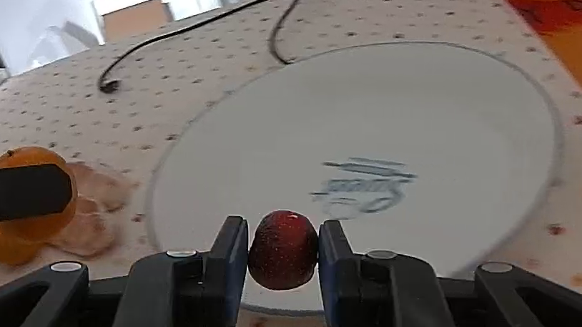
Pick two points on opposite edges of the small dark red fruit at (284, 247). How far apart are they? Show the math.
Physical size ≈ 2.0 cm
Endpoints: (274, 290), (294, 212)
Apparent size = √((294 − 274)² + (290 − 212)²) = 81 px
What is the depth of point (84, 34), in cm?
185.6
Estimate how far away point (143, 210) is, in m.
0.321
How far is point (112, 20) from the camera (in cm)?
181.7
